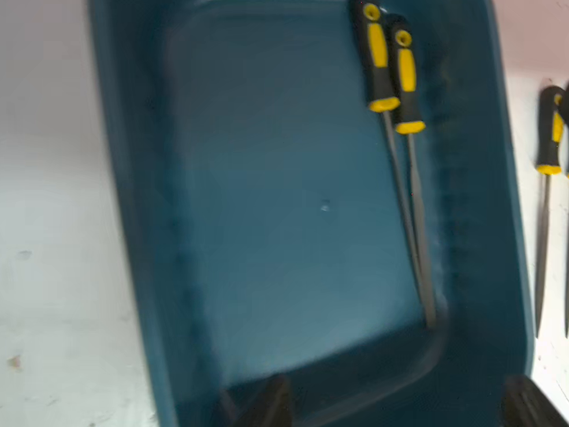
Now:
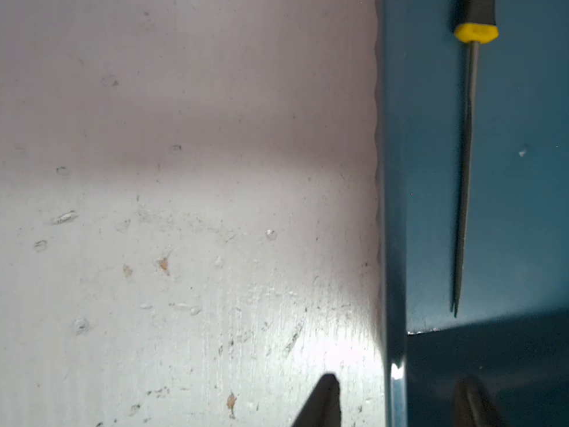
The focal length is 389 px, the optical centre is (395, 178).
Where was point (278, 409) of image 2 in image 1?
out of view
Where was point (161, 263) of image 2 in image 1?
[12, 361]
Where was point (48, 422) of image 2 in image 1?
out of view
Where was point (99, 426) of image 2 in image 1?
out of view
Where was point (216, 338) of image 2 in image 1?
[76, 423]
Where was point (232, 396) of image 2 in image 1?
out of view
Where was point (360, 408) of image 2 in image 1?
out of view
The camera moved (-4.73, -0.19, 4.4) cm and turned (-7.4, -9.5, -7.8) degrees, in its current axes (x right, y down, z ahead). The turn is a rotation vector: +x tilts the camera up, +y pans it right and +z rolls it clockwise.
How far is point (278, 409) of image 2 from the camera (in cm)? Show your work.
Same point in image 1: out of view, so can't triangulate
Estimated depth ≈ 16.8 cm
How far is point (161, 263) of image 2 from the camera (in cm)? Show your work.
Same point in image 1: (12, 361)
Lens distortion: small, but non-square pixels can throw off triangulation
Estimated depth ≈ 14.6 cm
